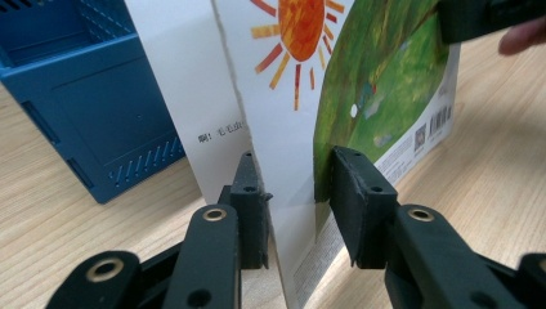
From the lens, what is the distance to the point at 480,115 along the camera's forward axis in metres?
0.235

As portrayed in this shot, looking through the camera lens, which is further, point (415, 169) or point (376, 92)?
point (415, 169)

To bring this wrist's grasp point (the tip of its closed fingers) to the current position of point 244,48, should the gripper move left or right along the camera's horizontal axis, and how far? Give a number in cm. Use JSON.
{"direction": "left", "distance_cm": 1.8}

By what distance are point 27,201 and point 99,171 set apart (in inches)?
2.46

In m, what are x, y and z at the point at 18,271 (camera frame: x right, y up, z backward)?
(-0.133, -0.062, -0.146)

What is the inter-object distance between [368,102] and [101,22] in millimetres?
286

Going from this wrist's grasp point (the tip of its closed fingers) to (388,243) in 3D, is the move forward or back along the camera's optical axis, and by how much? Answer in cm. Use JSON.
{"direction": "back", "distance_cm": 4.3}

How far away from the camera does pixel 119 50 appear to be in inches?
5.37

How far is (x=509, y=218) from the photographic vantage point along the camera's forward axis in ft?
0.535

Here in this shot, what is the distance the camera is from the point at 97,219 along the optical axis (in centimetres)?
16.7

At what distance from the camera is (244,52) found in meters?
0.072

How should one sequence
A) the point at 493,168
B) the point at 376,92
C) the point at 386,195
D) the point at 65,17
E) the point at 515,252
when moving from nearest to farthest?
1. the point at 386,195
2. the point at 376,92
3. the point at 515,252
4. the point at 493,168
5. the point at 65,17

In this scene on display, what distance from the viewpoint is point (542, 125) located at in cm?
22.4

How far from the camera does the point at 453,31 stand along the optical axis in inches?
5.58

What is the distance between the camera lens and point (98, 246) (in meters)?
0.155

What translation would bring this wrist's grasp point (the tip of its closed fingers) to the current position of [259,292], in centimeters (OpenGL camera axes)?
(-1.7, -6.2, -2.4)

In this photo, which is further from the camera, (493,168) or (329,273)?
(493,168)

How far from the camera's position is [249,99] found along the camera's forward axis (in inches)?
2.89

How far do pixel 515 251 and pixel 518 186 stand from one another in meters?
0.054

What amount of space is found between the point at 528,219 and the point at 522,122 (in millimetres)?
105

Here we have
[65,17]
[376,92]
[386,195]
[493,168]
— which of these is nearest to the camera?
[386,195]

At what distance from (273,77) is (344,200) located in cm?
4.2

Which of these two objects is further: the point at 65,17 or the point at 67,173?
the point at 65,17

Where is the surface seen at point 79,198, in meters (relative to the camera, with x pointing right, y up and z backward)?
(-0.124, -0.029, -0.178)

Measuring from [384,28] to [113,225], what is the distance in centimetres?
17.7

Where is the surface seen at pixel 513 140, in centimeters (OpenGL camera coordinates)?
(18.4, 1.0, -21.1)

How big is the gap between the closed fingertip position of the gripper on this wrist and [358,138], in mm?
32
